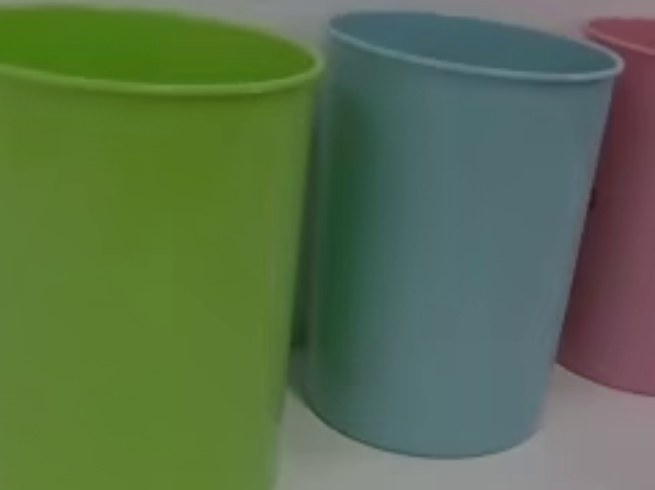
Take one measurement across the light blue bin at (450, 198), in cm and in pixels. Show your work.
Actual size ≈ 26.0 cm
Edge pixels: (433, 456), (478, 20)
Apparent size = √((478 − 433)² + (456 − 20)²) = 438 px
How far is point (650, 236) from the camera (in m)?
0.648
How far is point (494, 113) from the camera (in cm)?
50.3
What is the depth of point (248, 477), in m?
0.501
